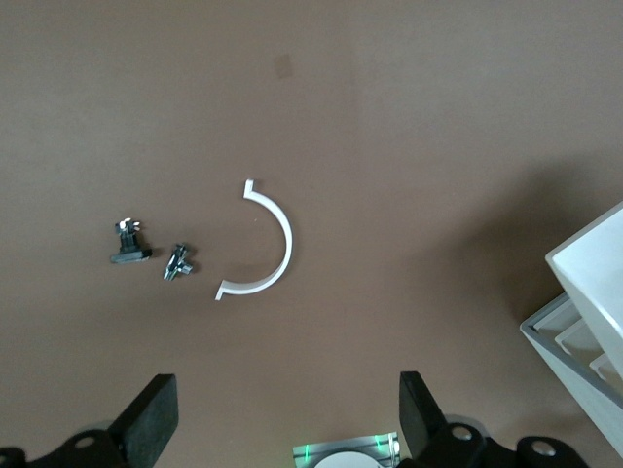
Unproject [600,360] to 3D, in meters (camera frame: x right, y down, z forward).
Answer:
(0.371, 0.158, 0.486)

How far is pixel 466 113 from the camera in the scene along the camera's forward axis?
55.1 cm

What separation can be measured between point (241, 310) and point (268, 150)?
25.8 cm

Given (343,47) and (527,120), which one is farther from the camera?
(527,120)

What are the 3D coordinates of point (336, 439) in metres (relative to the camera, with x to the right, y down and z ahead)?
(0.040, 0.366, 0.684)

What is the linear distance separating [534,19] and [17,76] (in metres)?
0.723

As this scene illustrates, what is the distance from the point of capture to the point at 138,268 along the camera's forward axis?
0.590 metres

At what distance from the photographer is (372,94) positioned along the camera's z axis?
0.540m

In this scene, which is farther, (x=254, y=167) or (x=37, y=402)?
(x=37, y=402)

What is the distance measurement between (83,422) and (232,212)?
0.465 meters

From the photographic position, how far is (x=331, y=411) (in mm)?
669

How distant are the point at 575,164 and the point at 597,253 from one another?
256 millimetres

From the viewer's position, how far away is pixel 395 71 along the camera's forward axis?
533mm

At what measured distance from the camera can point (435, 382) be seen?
662 mm

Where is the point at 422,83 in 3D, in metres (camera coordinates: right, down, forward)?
(0.155, -0.222, 0.538)

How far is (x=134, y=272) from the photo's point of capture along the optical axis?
592 millimetres

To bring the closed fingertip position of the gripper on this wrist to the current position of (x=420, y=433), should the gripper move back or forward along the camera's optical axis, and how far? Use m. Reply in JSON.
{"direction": "back", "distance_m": 0.043}

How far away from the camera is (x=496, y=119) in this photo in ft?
1.820

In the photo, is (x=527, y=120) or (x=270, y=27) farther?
(x=527, y=120)

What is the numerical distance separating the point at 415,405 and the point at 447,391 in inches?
24.32

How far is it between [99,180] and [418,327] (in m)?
0.551

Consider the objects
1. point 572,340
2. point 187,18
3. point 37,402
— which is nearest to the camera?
point 187,18

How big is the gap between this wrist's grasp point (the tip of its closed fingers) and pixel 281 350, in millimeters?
490

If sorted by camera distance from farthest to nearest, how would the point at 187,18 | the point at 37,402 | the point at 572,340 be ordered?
the point at 37,402 → the point at 572,340 → the point at 187,18

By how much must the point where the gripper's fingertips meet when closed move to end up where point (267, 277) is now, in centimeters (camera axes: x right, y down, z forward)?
(-6.5, 0.0, 43.6)

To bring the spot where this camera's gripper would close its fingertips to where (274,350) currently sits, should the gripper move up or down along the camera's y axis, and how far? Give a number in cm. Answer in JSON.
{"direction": "down", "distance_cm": 12.6}

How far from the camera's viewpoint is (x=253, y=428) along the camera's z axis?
0.672 meters
